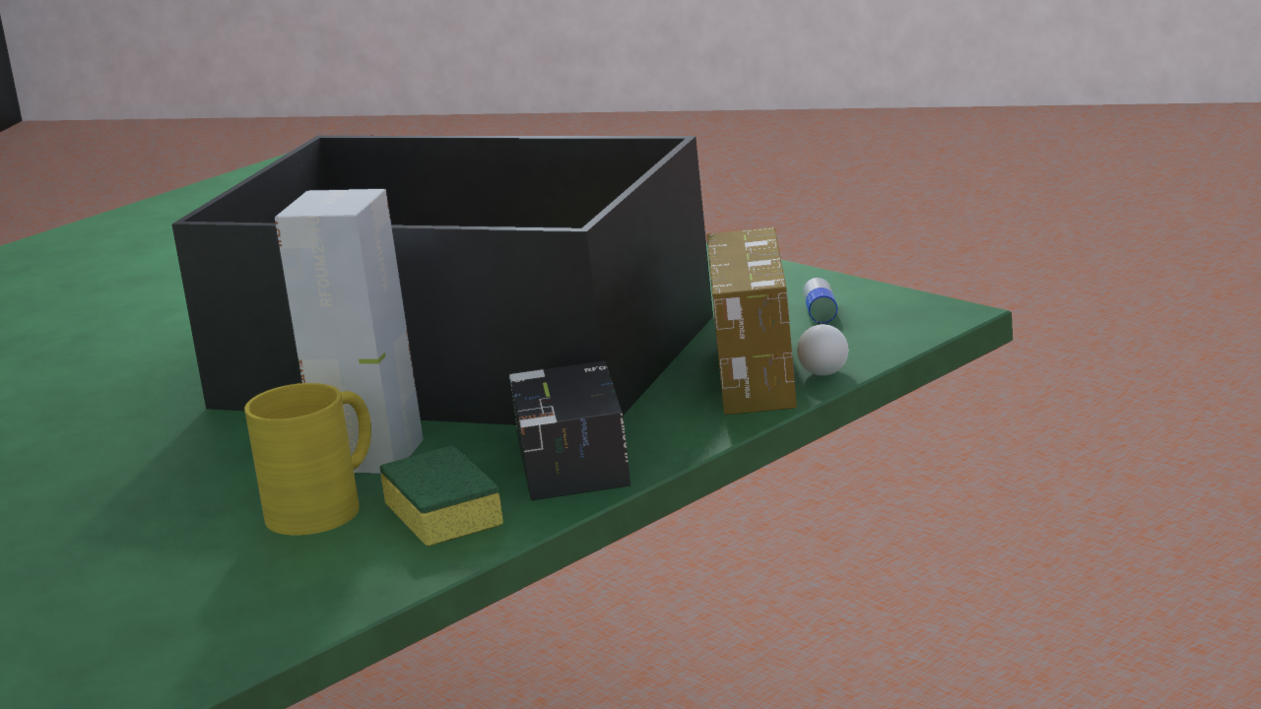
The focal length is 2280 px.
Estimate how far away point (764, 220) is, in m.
4.640
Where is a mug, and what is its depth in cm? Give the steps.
Position in the image: (306, 456)
Opposite edges: (302, 383), (328, 529)
Size in pixels = sqrt((328 - 302)**2 + (529 - 383)**2) = 148 px
Physical size ~ 11.7 cm
Depth = focal length * physical size / size in pixels = 2280 * 11.7 / 148 = 180.2 cm
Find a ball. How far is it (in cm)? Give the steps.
Position in the image: (823, 350)
Opposite edges: (797, 350), (847, 350)
Size in pixels = 847 - 797 = 50 px
Physical size ~ 4.1 cm
Depth = focal length * physical size / size in pixels = 2280 * 4.1 / 50 = 187.0 cm
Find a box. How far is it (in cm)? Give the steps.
Position in the image: (569, 430)
Opposite edges: (518, 437), (623, 422)
Size in pixels = sqrt((623 - 518)**2 + (437 - 422)**2) = 106 px
Physical size ~ 7.9 cm
Depth = focal length * physical size / size in pixels = 2280 * 7.9 / 106 = 169.9 cm
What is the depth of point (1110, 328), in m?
3.884
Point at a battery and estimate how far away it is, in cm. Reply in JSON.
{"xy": [820, 300], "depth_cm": 201.6}
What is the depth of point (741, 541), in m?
3.266
